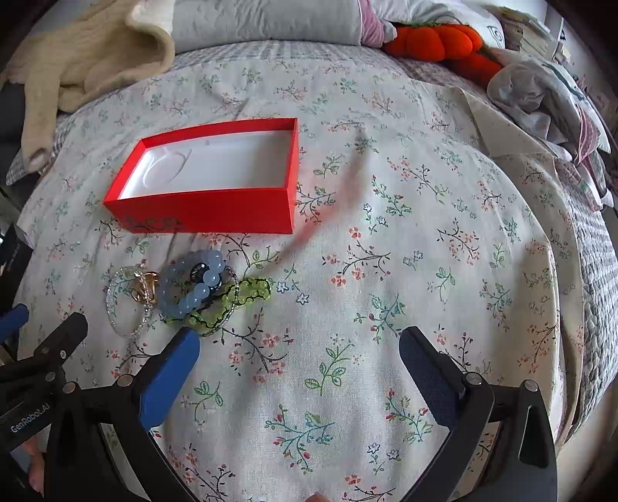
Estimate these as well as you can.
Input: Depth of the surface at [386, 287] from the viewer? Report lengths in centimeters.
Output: 18.6 cm.
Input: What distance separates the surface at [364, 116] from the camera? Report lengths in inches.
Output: 12.5 in.
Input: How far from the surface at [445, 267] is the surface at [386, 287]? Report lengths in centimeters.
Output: 6.6 cm.
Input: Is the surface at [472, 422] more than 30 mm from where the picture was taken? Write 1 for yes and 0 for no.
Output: 1
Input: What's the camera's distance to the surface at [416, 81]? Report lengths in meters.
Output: 0.341 m.
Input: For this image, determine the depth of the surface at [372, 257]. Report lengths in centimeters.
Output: 19.8 cm.
